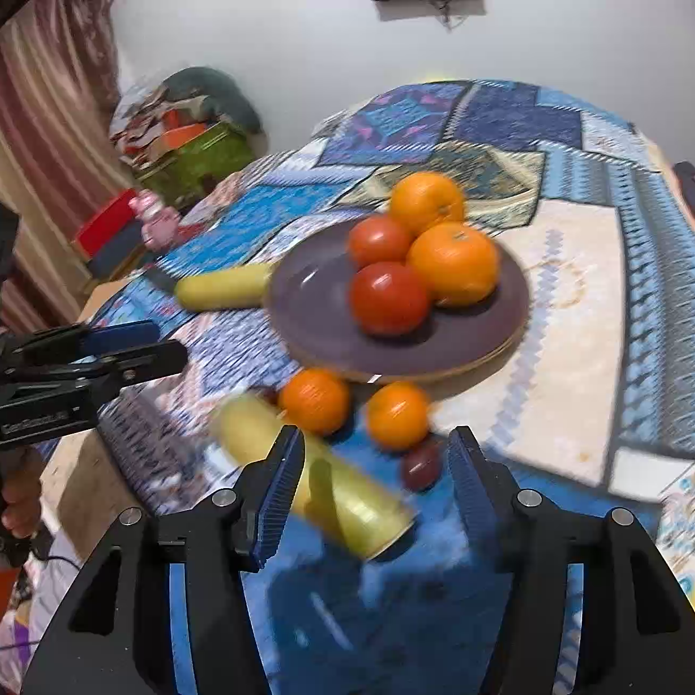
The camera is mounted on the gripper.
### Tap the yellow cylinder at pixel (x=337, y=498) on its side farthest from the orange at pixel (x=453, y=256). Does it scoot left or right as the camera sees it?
right

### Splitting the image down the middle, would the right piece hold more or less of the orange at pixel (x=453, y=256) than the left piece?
more

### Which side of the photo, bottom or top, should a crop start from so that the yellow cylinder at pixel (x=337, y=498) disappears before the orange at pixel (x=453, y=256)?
bottom

